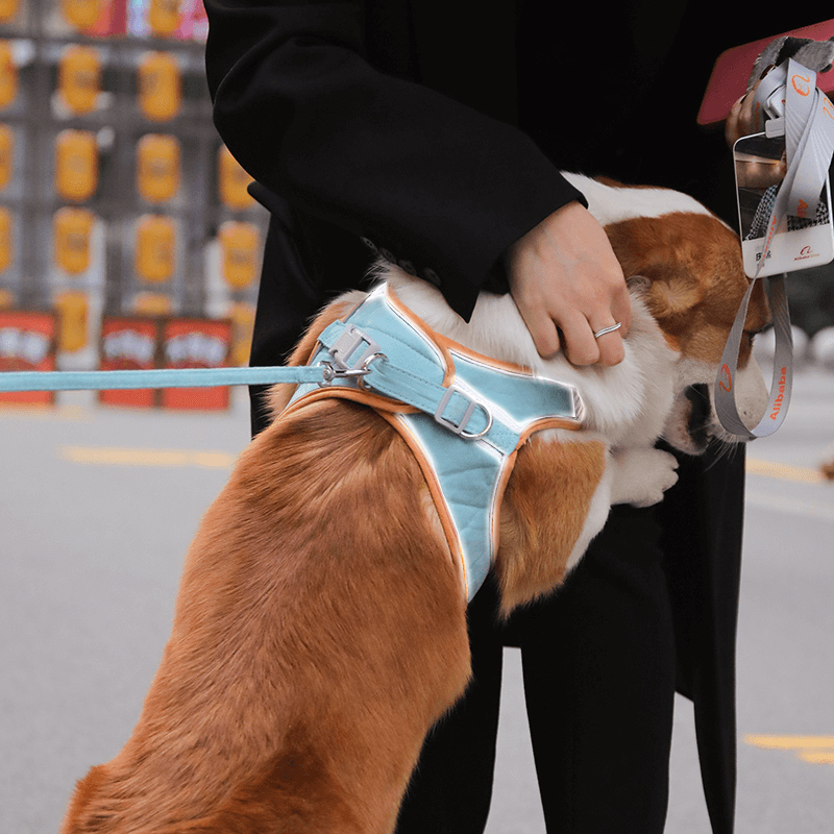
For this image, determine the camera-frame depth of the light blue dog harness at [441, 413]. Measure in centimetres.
~113.2 cm.
